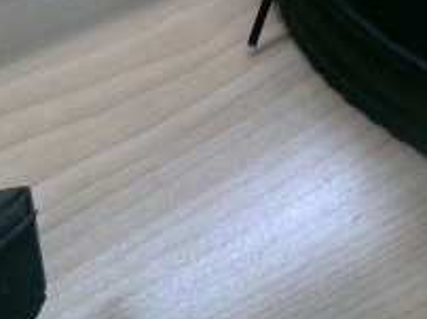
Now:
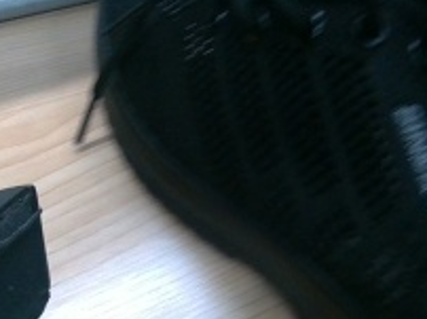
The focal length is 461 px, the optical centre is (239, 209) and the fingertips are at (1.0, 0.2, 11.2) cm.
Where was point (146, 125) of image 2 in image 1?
[353, 7]
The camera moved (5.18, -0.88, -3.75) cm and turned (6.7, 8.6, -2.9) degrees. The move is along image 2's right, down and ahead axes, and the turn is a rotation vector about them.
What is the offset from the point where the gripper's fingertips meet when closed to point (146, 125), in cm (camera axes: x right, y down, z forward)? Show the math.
In image 1: (353, 7)
Lens distortion: small
With the camera's turn undone = (353, 7) rotated by (-6.7, -8.6, 2.9) degrees = (286, 77)
Shift in x = 286 − 146 = 140 px
Pixels from centre = 286 − 239 = 47 px
Depth = (focal length × move right − pixels from centre × move ahead) ÷ shift = (461 × 5.18 − 47 × (-3.75)) ÷ 140 = (2387.98 − (-176.25)) ÷ 140 = 2564.23 ÷ 140 = 18.3 cm
Right of the camera = (x − centre x) × depth ÷ focal length = (146 − 239) × 18.3 ÷ 461 = -3.7 cm
Down from the camera = (y − centre y) × depth ÷ focal length = (125 − 209) × 18.3 ÷ 461 = -3.3 cm
Offset = (right, down, depth) − fingertips = (-3.7, -3.3, 18.3) − (1.0, 0.2, 11.2) = (-4.7, -3.5, 7.1) cm
Between the fingers? no
